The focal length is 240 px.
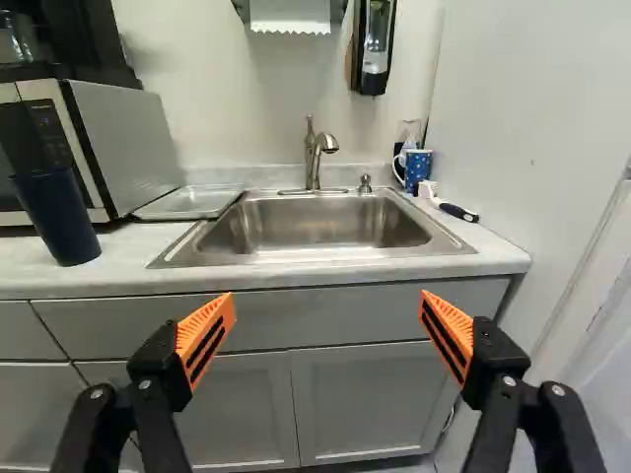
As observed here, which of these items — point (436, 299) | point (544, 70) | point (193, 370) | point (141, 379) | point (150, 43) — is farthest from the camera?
point (150, 43)

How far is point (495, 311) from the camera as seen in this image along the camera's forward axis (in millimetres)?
506

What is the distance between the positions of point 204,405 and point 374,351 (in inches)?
16.10

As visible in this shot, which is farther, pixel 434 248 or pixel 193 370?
pixel 434 248

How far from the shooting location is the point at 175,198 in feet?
2.584

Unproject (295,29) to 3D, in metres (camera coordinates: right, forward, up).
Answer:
(-0.076, 0.592, 0.559)

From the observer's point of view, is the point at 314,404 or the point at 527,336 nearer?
the point at 527,336

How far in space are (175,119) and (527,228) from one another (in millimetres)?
1088

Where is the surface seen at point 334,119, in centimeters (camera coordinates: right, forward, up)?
(3.6, 87.0, 47.5)

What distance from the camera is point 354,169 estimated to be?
933 millimetres

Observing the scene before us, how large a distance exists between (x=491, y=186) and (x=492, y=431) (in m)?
0.605

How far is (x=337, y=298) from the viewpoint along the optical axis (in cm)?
45.0

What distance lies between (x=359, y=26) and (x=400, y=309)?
81.7cm

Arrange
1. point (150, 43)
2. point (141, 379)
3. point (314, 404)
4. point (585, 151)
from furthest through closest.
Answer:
point (150, 43), point (314, 404), point (585, 151), point (141, 379)

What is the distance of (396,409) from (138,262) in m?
0.704

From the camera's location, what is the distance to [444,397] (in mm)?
630

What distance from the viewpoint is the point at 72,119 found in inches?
17.82

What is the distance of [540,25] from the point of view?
15.84 inches

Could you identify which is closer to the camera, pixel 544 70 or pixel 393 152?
pixel 544 70

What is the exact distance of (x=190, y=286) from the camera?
421 millimetres

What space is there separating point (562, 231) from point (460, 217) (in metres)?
0.239

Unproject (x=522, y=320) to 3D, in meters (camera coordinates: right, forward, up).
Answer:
(0.398, 0.471, -0.147)

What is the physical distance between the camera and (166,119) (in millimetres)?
768
